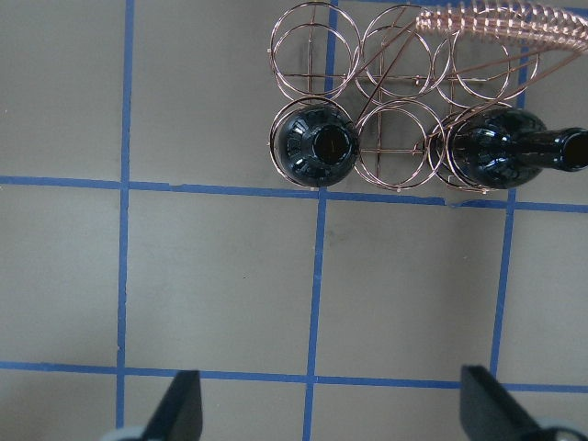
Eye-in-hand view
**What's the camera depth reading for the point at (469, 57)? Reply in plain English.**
20.2 in, roughly.

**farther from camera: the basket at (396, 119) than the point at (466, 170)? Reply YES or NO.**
YES

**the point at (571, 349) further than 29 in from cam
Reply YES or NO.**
NO

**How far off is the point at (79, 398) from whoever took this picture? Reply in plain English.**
I'd say 21.5 in.

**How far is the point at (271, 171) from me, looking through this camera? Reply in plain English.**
20.5 in from the camera.

